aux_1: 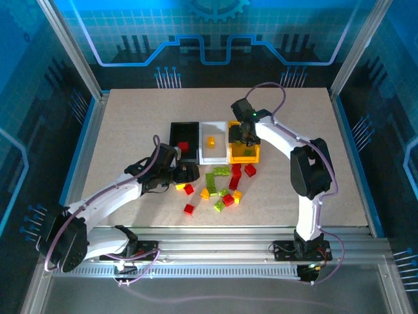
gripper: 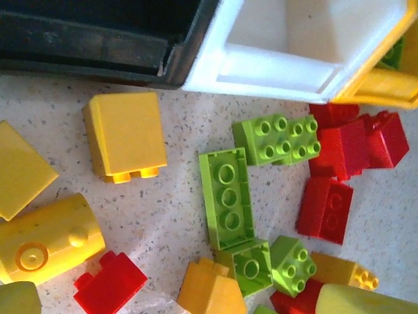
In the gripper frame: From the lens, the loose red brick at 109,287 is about 14.6 cm away.
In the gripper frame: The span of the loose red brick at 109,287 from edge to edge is 2.0 cm.
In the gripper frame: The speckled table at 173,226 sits 19.6 cm from the camera.
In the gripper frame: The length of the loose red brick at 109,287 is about 3.1 cm.
